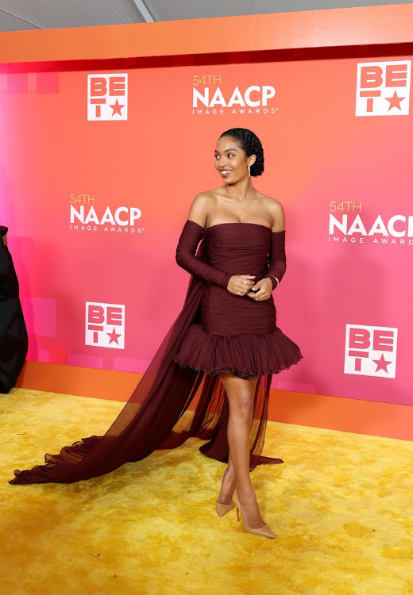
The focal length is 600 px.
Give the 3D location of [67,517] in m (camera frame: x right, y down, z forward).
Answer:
(-0.56, 0.88, 2.38)

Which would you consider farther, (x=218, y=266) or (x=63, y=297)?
(x=63, y=297)

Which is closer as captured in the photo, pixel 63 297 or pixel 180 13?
pixel 63 297

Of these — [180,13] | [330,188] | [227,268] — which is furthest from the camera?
[180,13]

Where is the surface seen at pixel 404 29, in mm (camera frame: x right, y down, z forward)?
(1019, -1378, 3070)

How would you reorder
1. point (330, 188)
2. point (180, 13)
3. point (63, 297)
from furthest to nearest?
point (180, 13), point (63, 297), point (330, 188)

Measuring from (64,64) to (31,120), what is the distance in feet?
1.42

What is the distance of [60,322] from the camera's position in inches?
159

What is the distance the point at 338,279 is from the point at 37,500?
6.50 feet

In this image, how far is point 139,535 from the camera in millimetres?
2262

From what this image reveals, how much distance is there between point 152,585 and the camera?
1.94 metres

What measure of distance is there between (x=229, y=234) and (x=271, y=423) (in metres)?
1.69

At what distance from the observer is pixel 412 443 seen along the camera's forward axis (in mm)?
3301

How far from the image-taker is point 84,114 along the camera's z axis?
3830 mm

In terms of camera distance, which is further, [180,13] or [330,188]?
[180,13]

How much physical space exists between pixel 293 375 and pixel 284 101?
160 centimetres

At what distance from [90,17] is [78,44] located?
89.6 inches

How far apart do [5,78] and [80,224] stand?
1.10 meters

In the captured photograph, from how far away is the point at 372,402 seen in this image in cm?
341

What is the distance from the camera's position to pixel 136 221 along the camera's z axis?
381 cm

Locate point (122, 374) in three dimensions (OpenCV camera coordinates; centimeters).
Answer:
(-55, 51, 391)

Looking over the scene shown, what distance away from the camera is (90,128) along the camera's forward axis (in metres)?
3.83

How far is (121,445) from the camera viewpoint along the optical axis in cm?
263
